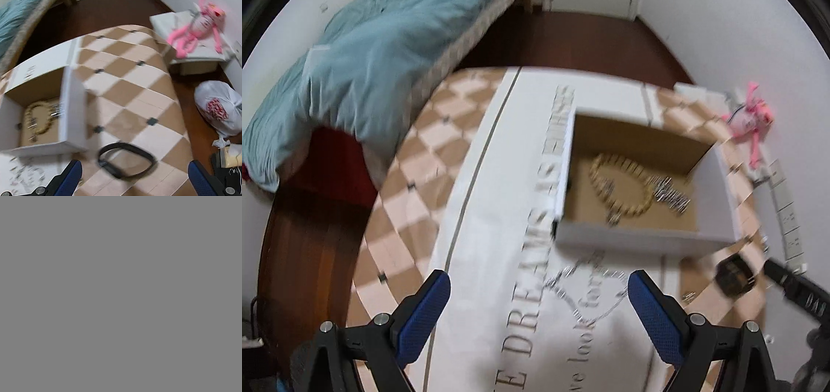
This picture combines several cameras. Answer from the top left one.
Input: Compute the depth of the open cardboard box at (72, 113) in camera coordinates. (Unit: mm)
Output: 179 mm.
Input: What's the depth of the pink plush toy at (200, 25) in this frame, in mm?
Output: 574 mm.
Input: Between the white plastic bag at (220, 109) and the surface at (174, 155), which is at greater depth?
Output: The white plastic bag at (220, 109).
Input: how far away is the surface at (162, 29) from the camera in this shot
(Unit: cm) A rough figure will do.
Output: 71 cm.
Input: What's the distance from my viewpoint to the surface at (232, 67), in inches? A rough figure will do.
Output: 22 in.
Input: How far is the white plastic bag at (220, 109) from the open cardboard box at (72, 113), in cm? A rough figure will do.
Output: 52 cm.
